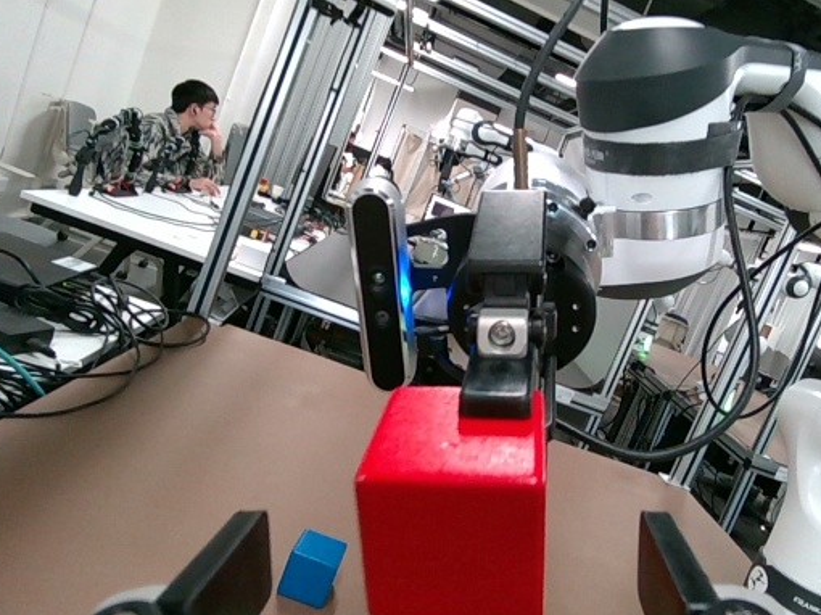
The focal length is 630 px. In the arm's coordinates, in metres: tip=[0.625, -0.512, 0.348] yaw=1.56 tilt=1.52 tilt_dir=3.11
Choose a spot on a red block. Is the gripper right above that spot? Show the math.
Red block: pixel (449, 487)
Going straight down, the gripper lands at: (456, 524)
Offset right in the image ≈ -0.006 m
Offset up in the image ≈ -0.002 m
Image right, in the arm's axes = (cos(yaw), sin(yaw)) = (cos(1.56), sin(1.56)) = (0.011, 1.000)
Image up, in the arm's axes = (-sin(yaw), cos(yaw)) = (-1.000, 0.011)
Move = offset right × image right + offset up × image up = -0.006 × (0.011, 1.000) + (-0.002) × (-1.000, 0.011) = (0.002, -0.006) m
New position = tip + move = (0.625, -0.512) + (0.002, -0.006) = (0.627, -0.518) m
Distance to move = √(0.002² + (-0.006)²) = 0.006 m
Lined up (within 0.02 m)? 0.006 < 0.02, so yes
